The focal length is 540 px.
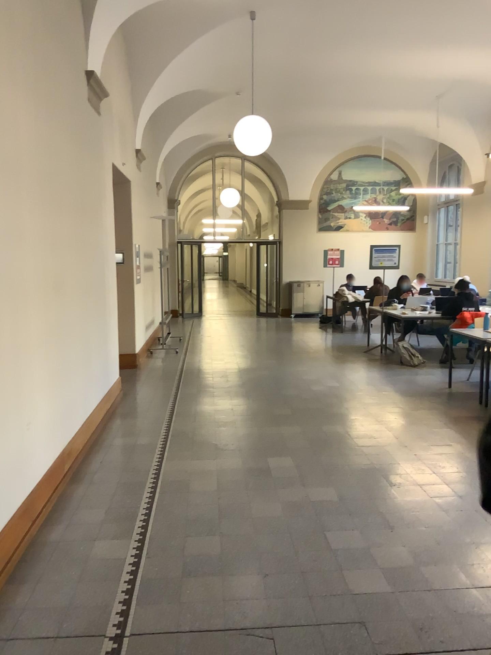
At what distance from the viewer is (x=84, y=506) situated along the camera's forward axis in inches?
134

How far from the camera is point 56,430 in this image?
3633 mm

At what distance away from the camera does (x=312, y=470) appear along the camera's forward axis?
400 cm

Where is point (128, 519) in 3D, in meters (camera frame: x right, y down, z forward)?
(-0.70, 1.19, 3.26)

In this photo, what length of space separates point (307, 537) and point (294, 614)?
0.66 metres

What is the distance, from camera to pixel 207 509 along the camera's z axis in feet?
11.1

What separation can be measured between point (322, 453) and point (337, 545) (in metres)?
1.41

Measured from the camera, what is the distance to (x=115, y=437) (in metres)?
4.74

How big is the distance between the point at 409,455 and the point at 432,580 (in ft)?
5.50

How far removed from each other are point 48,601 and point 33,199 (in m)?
2.14

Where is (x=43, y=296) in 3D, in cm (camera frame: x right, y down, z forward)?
(-125, -15, 337)

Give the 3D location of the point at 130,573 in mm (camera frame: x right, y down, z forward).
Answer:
(-566, 1254, 2695)

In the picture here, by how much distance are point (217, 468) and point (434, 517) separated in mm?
1559

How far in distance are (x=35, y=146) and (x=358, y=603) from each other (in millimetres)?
3034

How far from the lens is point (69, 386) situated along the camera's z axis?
4.01 meters

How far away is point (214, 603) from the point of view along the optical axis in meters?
2.46

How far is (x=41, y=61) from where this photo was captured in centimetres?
343

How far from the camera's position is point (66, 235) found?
157 inches
